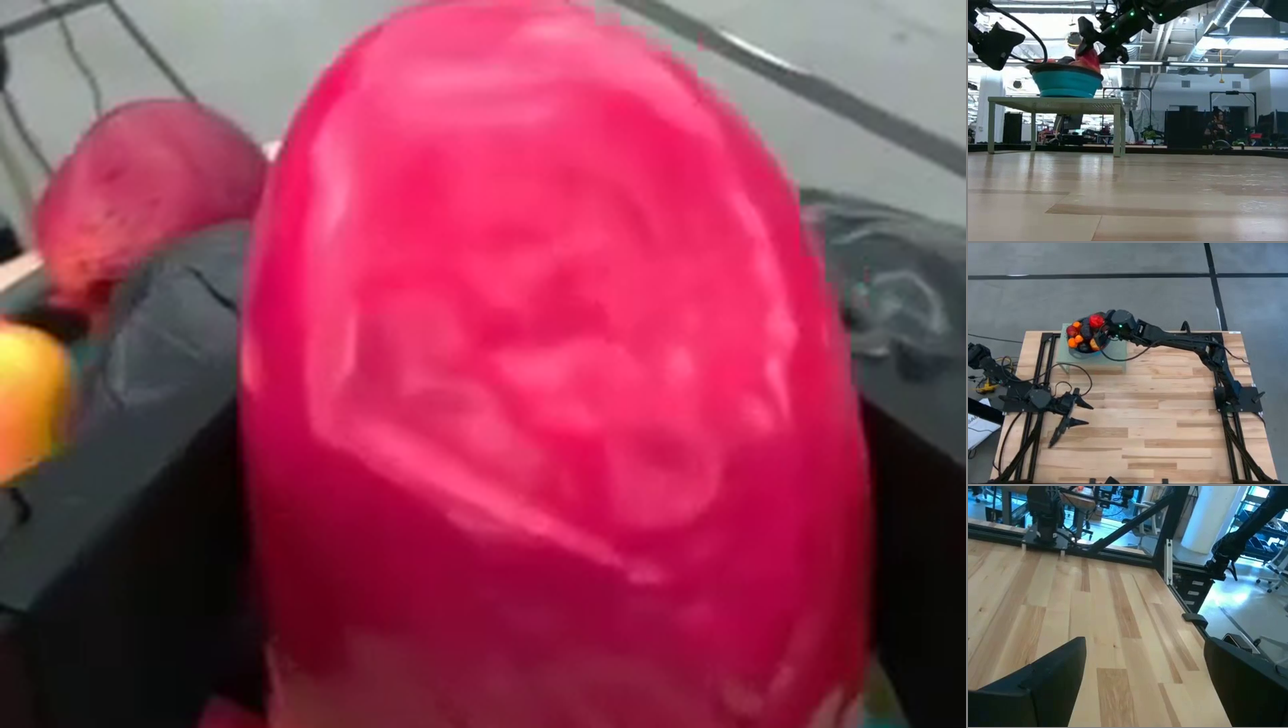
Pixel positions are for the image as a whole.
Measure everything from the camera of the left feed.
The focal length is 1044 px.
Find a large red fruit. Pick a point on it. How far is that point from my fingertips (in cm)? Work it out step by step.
Where the fingertips would meet: pixel (545, 405), depth ≈ 10.9 cm
Large red fruit: pixel (536, 380), depth ≈ 7.4 cm
Forward = object depth - fingertip depth = 7.4 - 10.9 = -3.5 cm
Right of the fingertips ≈ -0.4 cm
Down from the fingertips ≈ -0.8 cm
Total distance = √(forward² + right² + down²) = √((-3.5)² + (-0.4)² + (-0.8)²) = 3.6 cm
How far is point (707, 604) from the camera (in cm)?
7.3
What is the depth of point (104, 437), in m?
0.085
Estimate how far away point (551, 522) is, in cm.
7.2
